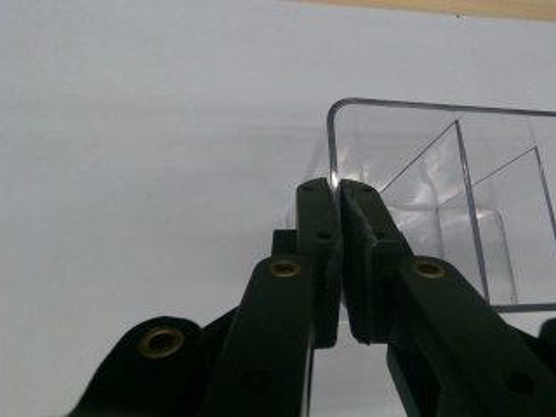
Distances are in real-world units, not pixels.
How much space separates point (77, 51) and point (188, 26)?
6.4 centimetres

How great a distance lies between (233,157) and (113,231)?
71 millimetres

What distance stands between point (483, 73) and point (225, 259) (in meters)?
0.207

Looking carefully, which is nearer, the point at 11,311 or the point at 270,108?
the point at 11,311

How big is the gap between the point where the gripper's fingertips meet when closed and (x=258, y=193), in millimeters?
99

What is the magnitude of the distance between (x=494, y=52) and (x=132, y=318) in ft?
0.910

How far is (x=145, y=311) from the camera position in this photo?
183mm

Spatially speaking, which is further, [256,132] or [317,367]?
[256,132]

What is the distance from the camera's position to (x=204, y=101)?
219 mm

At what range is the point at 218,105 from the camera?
219 mm

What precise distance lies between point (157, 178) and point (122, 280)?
0.054 meters

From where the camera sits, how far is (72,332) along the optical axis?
17.8 centimetres

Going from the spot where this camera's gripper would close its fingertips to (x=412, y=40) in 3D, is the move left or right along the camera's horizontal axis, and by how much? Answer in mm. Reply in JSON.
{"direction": "right", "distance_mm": 71}

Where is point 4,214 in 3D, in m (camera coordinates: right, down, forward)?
(-0.132, 0.003, 0.192)

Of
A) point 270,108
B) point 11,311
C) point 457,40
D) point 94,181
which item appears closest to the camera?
point 11,311

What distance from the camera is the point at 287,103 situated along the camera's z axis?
0.731ft

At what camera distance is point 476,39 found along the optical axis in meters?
0.251

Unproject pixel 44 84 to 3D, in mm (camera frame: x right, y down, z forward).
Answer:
(-126, -68, 214)

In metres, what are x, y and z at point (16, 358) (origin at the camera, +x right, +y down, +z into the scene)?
(-0.114, 0.066, 0.174)

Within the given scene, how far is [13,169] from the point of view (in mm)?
199

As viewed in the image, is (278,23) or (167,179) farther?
(278,23)

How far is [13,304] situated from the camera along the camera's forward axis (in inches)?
7.09

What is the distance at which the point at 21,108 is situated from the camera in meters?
0.209

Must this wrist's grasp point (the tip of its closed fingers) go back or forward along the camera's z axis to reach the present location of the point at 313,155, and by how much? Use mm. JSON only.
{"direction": "forward", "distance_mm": 101}

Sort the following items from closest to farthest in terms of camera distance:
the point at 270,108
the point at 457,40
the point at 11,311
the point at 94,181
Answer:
the point at 11,311
the point at 94,181
the point at 270,108
the point at 457,40

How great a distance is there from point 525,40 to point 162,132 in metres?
0.255

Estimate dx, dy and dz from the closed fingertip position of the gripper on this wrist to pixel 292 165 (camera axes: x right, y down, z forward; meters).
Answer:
(-0.010, -0.026, 0.101)
